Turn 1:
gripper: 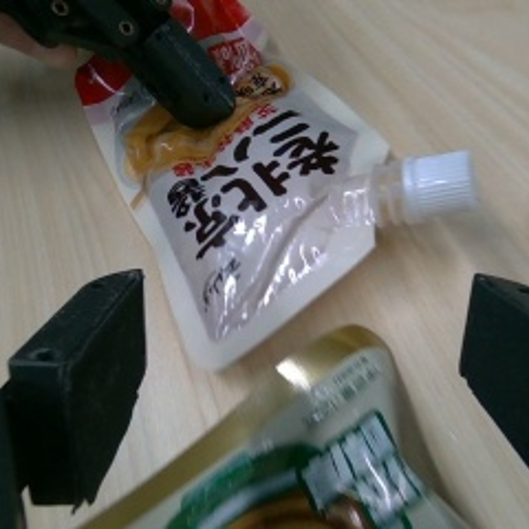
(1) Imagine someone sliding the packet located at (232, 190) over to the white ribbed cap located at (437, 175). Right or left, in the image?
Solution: right
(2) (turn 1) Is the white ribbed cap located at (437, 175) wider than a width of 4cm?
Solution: no
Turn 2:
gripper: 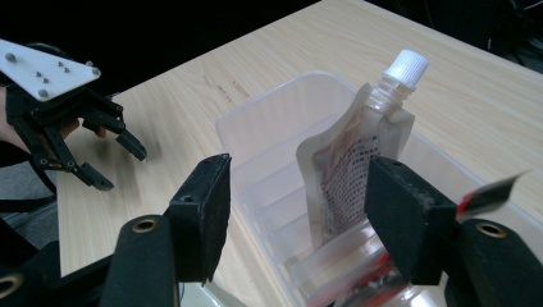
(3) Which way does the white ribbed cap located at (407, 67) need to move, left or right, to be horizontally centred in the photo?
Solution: left
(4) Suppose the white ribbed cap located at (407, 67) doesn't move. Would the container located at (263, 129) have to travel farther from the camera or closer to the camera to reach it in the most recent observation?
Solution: closer
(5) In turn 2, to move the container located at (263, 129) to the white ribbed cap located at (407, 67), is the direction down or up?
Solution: up
